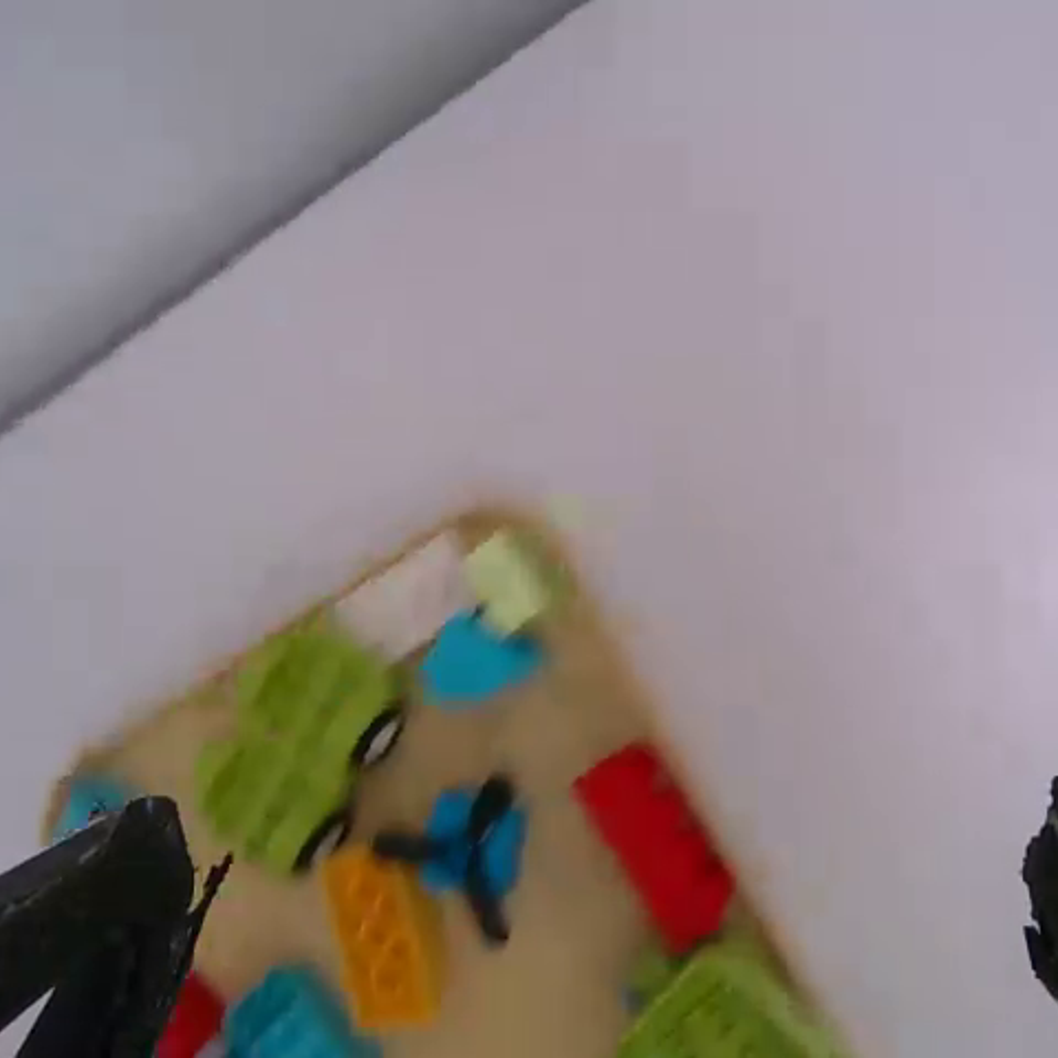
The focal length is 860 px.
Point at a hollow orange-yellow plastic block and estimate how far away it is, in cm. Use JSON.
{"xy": [384, 913], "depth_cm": 31.4}
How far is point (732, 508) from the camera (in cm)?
31.8
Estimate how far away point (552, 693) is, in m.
0.33
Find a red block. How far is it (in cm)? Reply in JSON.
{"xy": [638, 810], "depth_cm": 28.8}
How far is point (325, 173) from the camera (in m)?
0.39
